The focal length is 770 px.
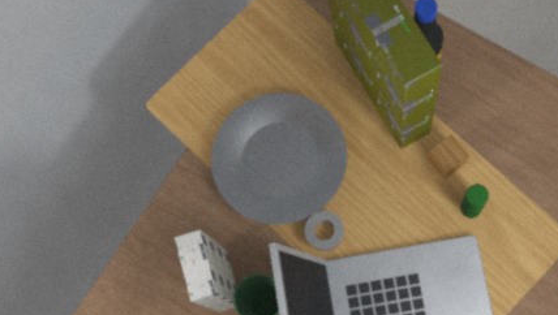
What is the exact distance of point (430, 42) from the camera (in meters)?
1.08

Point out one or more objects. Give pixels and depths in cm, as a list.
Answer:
- cylinder (473, 201): 107.7 cm
- cube (447, 156): 114.7 cm
- box (381, 41): 96.5 cm

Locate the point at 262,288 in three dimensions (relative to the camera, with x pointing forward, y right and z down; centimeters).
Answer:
(115.9, -2.4, 19.8)

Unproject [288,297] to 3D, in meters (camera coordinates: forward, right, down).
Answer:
(0.963, 0.012, 0.176)

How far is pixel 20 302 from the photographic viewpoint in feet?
5.25

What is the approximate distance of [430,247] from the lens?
114.3 cm

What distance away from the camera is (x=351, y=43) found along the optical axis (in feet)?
3.75

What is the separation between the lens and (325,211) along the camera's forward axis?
1.17 metres

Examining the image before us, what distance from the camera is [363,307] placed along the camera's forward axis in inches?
44.56

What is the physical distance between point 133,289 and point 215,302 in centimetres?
18.3

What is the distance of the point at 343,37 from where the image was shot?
46.33 inches

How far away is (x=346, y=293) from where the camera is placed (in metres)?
1.14
